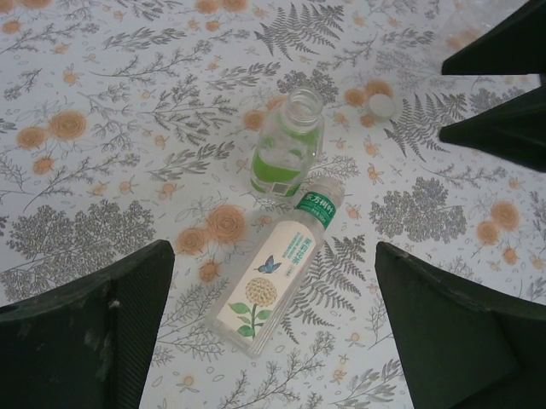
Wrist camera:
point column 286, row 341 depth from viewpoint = 0.349 metres
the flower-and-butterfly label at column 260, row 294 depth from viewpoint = 0.299 metres
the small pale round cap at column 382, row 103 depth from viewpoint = 0.455 metres
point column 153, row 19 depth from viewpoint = 0.458 metres
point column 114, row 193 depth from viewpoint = 0.373 metres
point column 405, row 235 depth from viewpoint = 0.408 metres
